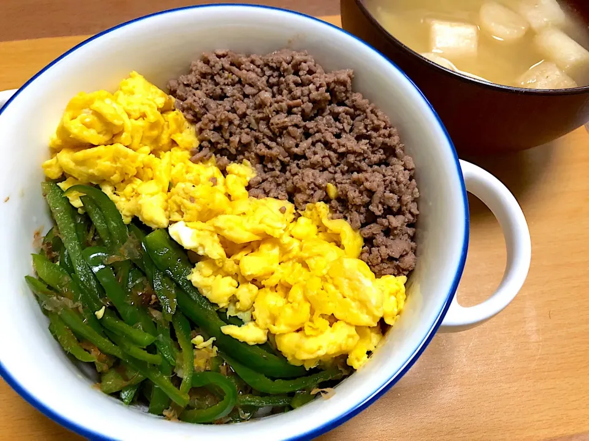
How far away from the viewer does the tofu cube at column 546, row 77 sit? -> 28.8 cm
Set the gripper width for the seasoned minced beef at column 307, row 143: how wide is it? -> 5.5 cm
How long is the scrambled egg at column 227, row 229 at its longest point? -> 13.4 cm
